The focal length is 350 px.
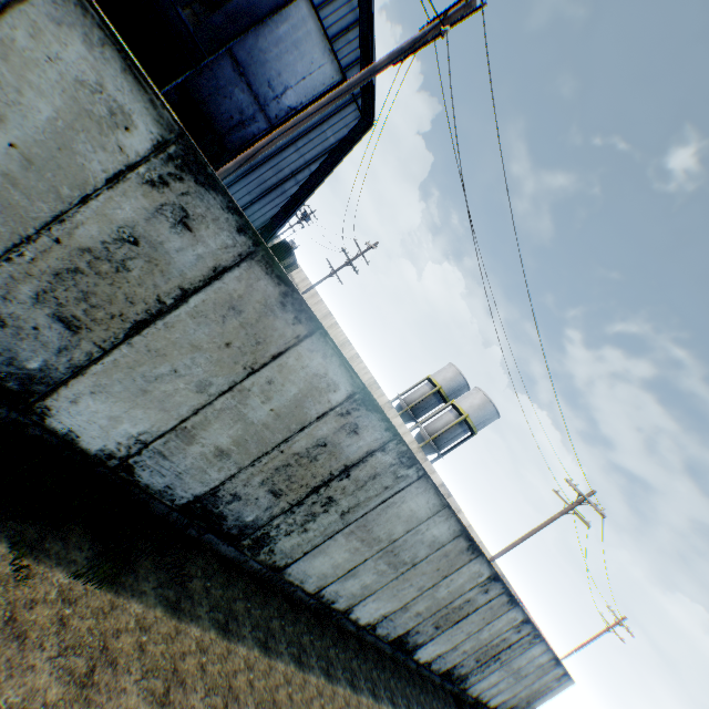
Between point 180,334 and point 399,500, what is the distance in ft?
16.0

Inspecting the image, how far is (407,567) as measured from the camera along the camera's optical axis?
7.85 meters

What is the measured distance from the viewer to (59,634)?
138 inches

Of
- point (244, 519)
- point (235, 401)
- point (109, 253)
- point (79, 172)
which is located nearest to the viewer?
point (79, 172)

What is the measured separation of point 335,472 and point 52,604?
3.63 metres

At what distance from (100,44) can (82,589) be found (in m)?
5.34

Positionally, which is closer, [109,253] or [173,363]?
[109,253]

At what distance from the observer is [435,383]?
1676 inches

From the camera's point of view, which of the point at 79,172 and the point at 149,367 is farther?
the point at 149,367

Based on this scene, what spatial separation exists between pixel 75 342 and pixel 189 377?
1211 millimetres

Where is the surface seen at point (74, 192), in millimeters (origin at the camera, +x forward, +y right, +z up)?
(3312, -2614, 1517)

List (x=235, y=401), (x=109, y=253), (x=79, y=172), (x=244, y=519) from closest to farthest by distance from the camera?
(x=79, y=172)
(x=109, y=253)
(x=235, y=401)
(x=244, y=519)

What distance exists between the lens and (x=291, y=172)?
63.7 feet

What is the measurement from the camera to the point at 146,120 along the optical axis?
3229 millimetres

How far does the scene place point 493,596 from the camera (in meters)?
9.76

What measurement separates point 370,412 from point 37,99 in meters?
4.94

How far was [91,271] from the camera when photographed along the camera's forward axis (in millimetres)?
3635

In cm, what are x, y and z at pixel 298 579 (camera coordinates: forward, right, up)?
(693, -109, -440)

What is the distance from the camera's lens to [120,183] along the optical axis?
11.1ft

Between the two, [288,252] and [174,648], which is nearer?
[174,648]

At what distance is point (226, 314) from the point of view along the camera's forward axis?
13.8ft

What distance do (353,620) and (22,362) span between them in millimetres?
8303

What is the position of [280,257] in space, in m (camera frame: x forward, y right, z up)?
(62.41, -12.97, 17.06)
